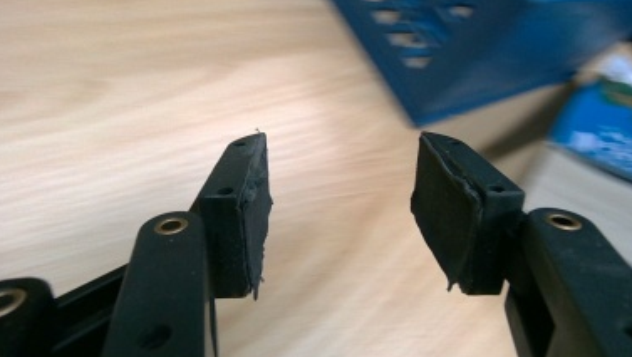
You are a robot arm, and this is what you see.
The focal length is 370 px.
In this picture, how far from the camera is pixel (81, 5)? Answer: It's roughly 18.0 centimeters from the lens.
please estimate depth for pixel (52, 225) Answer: Around 13.5 centimeters.
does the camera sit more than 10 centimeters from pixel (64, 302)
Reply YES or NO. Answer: NO
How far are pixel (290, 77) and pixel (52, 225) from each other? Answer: Roughly 13.4 centimeters in a straight line.
